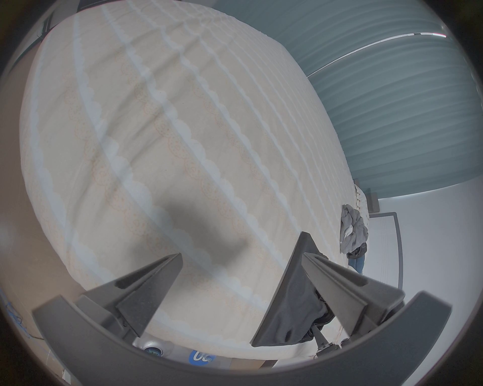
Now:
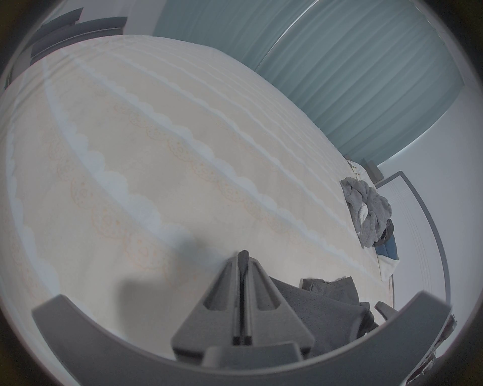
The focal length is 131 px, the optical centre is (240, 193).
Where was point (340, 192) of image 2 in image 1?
[339, 211]
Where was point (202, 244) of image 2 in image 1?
[298, 224]
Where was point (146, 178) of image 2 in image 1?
[289, 197]
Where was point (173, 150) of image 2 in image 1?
[294, 185]
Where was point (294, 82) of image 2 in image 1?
[339, 100]
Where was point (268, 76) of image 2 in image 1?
[318, 85]
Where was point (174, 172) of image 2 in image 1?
[294, 196]
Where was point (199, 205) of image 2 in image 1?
[299, 210]
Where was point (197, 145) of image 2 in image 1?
[299, 182]
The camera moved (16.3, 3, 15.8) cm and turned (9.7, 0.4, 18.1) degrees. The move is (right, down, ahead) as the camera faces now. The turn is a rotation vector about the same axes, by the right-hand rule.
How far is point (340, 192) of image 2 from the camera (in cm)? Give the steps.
In image 1: (339, 211)
Lens distortion: too large to triangulate
Estimated depth ≈ 32.1 cm
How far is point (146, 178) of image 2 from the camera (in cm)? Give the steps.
In image 1: (289, 197)
Lens distortion: too large to triangulate
Estimated depth ≈ 8.0 cm
